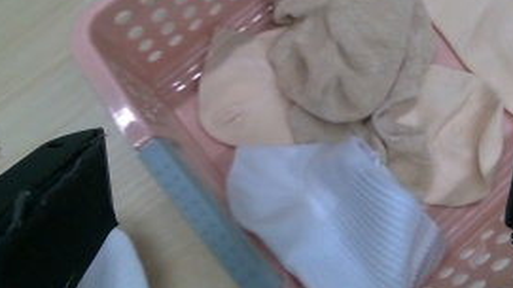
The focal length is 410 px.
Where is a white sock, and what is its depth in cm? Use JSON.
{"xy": [318, 199], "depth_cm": 20.8}
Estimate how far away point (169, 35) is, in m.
0.232
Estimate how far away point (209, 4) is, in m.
0.236
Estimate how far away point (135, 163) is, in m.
0.252
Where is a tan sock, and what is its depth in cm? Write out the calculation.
Pixel: (245, 107)
Opposite edges: (198, 88), (276, 85)
Apparent size = √((276 - 198)² + (88 - 85)²) = 78 px
Physical size ≈ 4.7 cm
Distance = focal length × physical size / apparent size = 410 × 4.7 / 78 = 24.7 cm
